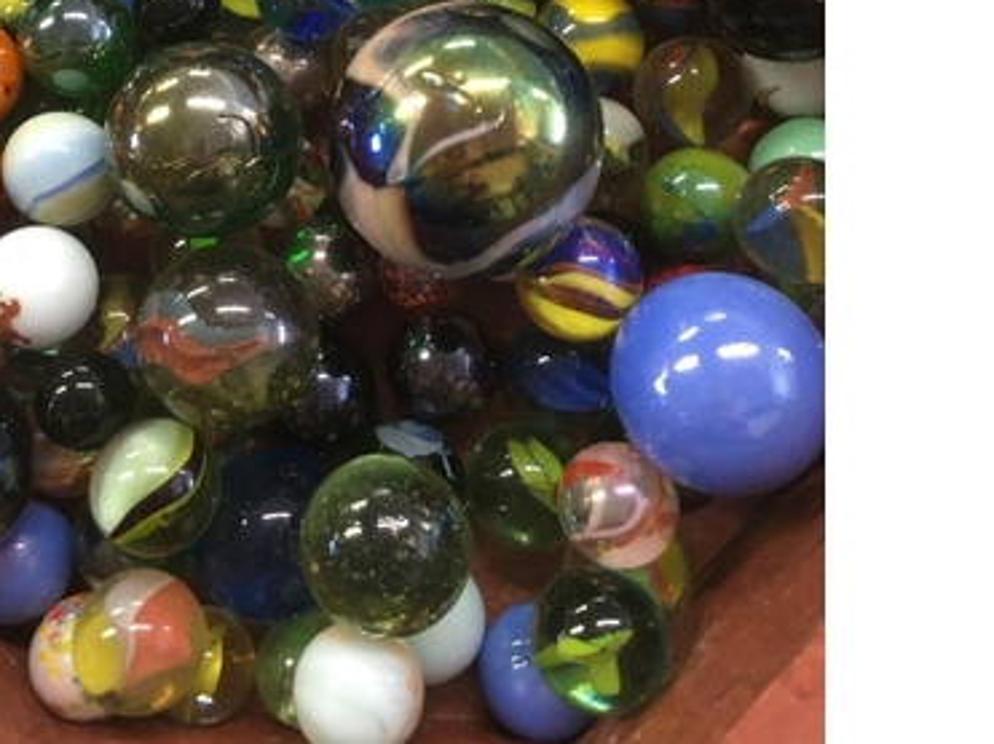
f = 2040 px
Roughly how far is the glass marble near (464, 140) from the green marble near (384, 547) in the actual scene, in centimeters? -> 5.2 cm or so.
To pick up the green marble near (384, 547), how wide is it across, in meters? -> 0.023 m or so.
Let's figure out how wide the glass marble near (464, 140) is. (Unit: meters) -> Best guess: 0.033 m.
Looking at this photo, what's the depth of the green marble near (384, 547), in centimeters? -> 24.8 cm, roughly.
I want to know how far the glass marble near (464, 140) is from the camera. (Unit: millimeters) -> Close to 238 mm.
